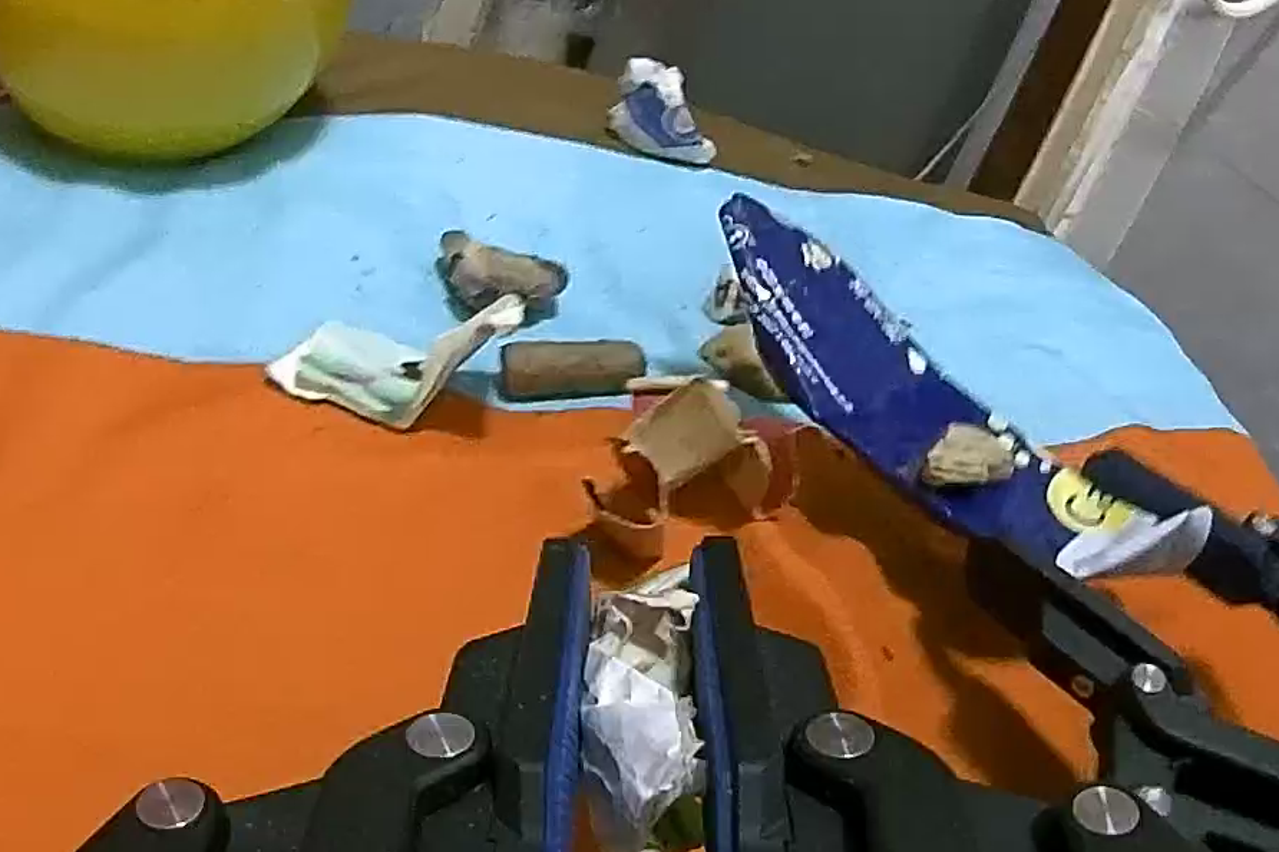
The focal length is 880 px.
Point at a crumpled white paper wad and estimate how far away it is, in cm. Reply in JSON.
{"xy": [643, 729], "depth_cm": 9.2}
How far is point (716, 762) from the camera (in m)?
0.08
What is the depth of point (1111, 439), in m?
0.27
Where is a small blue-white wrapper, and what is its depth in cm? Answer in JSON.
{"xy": [661, 112], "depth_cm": 33.7}
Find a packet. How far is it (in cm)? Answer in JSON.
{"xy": [840, 349], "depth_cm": 20.1}
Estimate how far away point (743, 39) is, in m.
1.17
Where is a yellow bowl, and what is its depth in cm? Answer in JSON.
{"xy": [167, 26], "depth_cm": 20.7}
